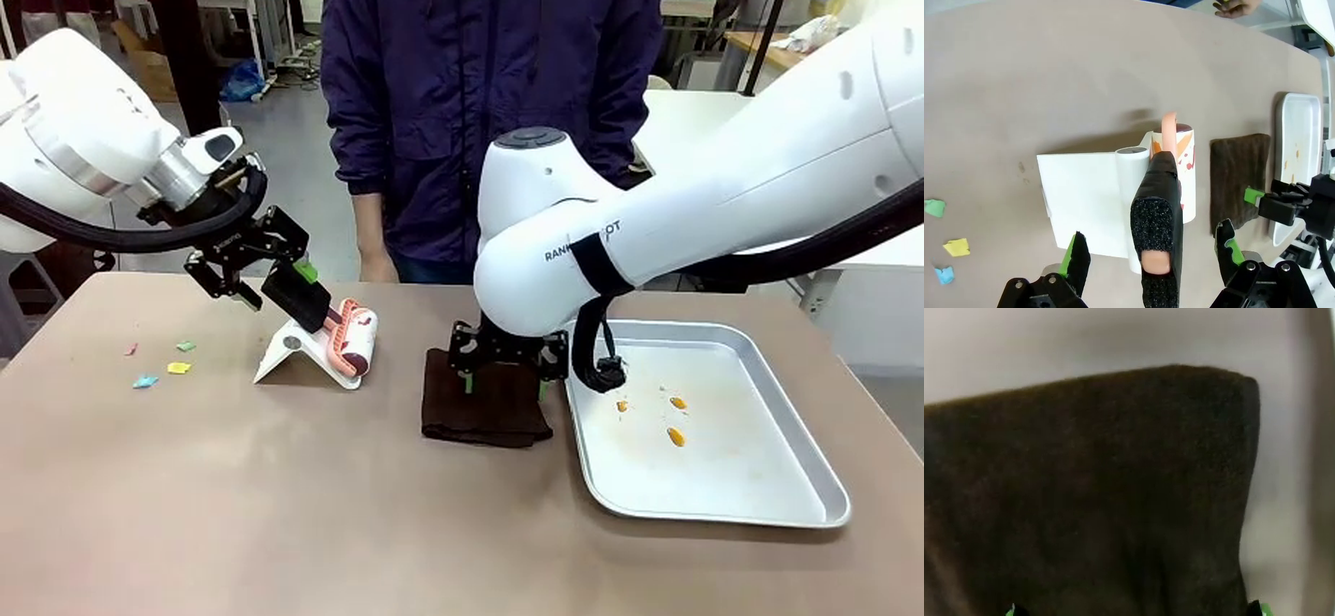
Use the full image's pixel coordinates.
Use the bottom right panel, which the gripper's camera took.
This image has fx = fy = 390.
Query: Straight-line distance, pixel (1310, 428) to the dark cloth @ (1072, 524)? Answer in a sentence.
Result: Measured point to point, pixel (1310, 428) and the dark cloth @ (1072, 524) are 10.3 centimetres apart.
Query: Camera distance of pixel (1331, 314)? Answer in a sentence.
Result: The distance between the camera and pixel (1331, 314) comes out to 13.8 centimetres.
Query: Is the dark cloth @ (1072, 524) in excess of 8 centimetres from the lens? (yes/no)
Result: yes
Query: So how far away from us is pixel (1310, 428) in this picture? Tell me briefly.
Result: The distance from the camera to pixel (1310, 428) is 14.8 centimetres.
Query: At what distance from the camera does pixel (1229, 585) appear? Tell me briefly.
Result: In camera coordinates, pixel (1229, 585) has a depth of 15.7 centimetres.
